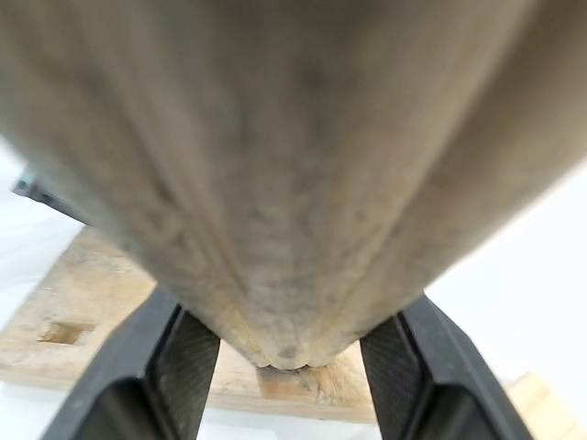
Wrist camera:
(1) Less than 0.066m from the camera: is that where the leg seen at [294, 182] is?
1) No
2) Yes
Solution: 2)
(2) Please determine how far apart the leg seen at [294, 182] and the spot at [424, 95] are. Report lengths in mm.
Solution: 20mm
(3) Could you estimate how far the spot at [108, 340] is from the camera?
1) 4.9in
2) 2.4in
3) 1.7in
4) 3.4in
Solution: 2)
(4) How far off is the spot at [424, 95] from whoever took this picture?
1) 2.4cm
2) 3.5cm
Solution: 2)
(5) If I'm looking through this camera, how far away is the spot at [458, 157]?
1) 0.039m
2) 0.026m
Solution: 1)
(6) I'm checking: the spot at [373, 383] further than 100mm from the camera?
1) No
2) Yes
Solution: 1)
